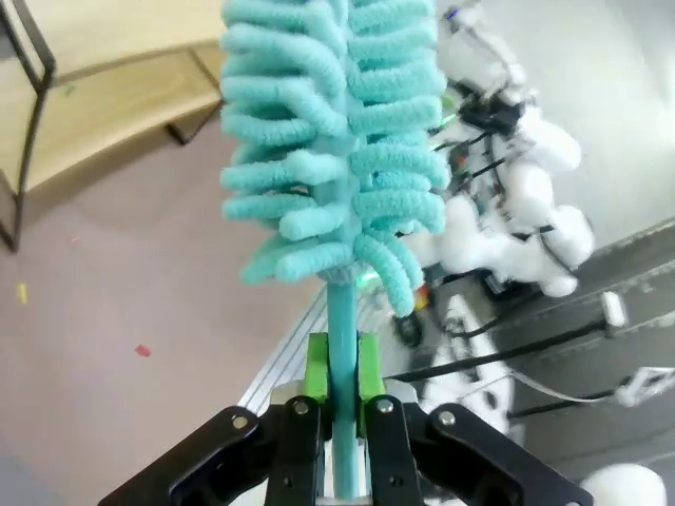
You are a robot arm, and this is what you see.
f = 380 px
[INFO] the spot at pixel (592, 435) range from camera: 82.6 in
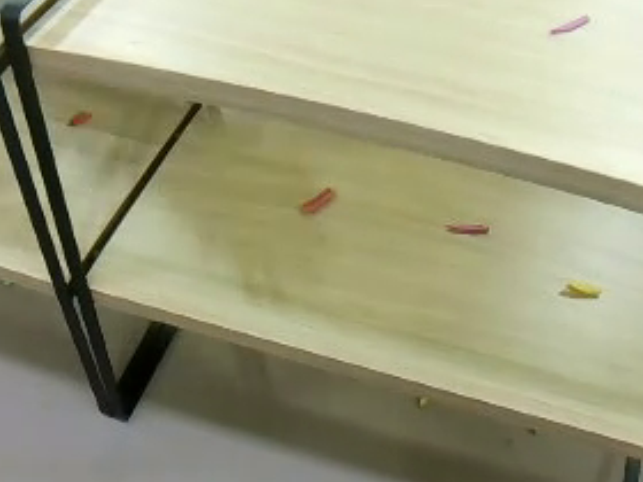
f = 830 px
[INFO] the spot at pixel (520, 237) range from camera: 21.5 in
